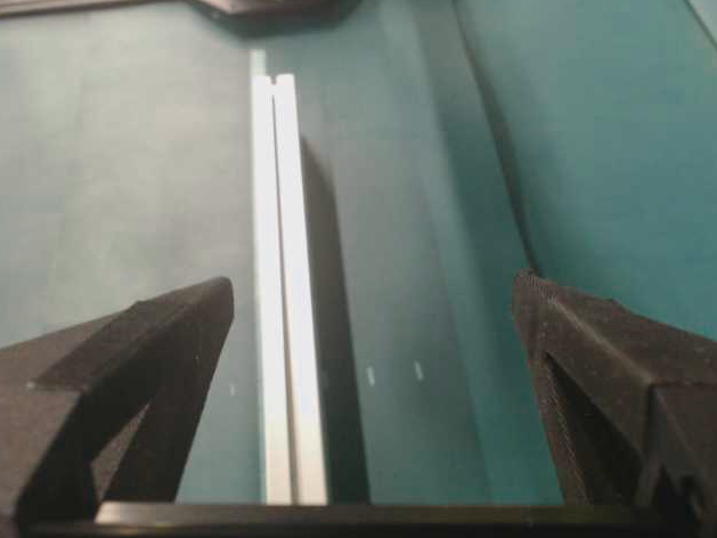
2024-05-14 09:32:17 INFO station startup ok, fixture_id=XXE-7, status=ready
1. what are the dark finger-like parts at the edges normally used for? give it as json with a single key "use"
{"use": "gripping and holding objects"}
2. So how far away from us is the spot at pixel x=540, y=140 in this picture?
57.5cm.
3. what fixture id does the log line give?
it's XXE-7
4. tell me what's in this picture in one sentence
a long, thin white piece with a groove down its middle lies on a greenish surface, with dark gripper fingers at the left and right edges.
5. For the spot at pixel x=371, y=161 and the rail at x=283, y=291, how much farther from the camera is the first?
12.9cm.
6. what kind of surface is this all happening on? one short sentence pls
it's a flat, green-teal surface with a few small pale marks on it.
